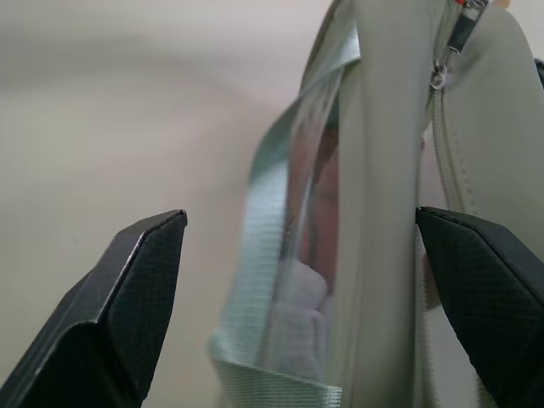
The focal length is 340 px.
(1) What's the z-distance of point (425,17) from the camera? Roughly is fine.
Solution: 108 mm
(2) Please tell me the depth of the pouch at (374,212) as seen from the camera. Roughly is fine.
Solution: 93 mm
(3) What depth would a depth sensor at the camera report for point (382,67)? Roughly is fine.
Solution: 103 mm
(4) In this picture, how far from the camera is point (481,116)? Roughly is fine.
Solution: 114 mm
